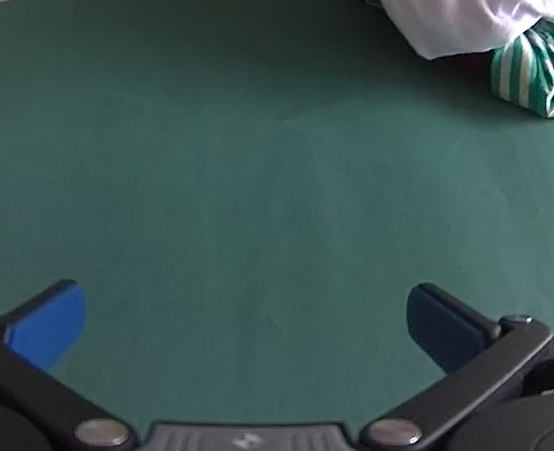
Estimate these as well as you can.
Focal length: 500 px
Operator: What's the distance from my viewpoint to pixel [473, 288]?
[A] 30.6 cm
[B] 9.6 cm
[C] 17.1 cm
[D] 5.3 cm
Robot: A
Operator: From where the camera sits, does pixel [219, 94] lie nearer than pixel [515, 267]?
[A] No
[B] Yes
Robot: A
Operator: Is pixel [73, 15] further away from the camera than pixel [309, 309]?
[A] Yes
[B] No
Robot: A
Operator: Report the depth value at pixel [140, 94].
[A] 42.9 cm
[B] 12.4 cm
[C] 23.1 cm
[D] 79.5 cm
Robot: A
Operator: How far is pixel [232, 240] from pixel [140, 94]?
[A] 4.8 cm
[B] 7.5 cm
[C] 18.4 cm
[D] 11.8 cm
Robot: C
